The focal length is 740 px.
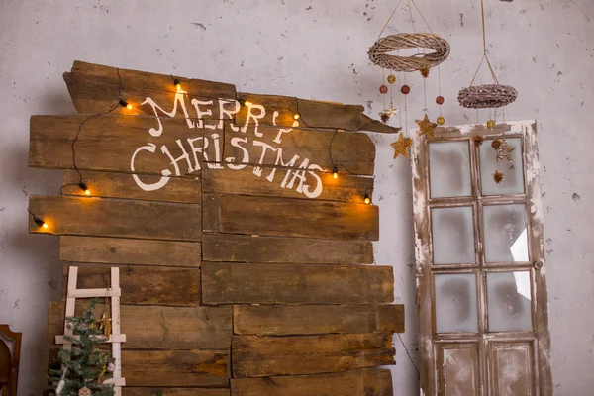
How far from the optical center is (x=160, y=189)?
4324 mm

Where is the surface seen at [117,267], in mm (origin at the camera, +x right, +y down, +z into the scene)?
(-1000, 388, 4141)

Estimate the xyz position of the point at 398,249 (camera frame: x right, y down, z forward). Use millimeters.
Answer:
(706, 362, 5176)

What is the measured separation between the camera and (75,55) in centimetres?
475

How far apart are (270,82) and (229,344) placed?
5.98 ft

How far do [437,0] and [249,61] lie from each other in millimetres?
1491

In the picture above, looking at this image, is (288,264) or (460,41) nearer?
(288,264)

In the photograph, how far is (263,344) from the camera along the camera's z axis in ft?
14.5

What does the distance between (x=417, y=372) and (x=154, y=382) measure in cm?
185

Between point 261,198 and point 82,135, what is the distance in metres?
1.12

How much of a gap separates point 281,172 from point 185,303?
1.02 meters

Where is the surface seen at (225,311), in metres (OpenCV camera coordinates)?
(-0.42, 0.66, 4.35)

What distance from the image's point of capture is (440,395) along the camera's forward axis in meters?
4.87

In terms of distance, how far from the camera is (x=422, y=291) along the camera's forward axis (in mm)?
4965

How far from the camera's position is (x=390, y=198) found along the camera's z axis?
5223 millimetres

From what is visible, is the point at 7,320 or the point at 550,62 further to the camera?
the point at 550,62

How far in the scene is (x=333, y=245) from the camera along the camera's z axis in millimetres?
4703

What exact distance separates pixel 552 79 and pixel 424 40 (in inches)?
59.4

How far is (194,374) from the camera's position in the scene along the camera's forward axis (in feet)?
13.9

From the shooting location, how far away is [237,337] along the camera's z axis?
4.36 meters

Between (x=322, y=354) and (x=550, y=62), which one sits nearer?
(x=322, y=354)
